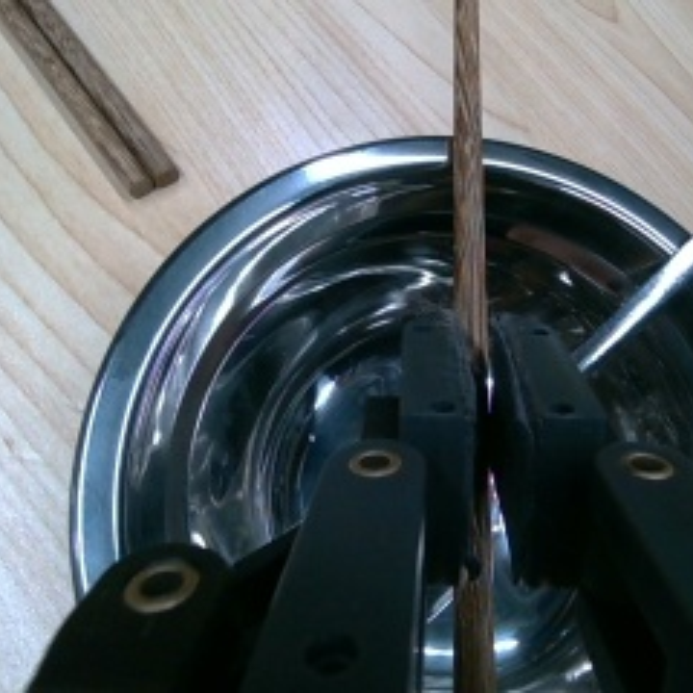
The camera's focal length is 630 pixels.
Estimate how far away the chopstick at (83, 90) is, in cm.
16.7
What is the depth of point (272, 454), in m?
0.123
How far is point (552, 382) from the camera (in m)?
0.083
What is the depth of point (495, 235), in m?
0.135
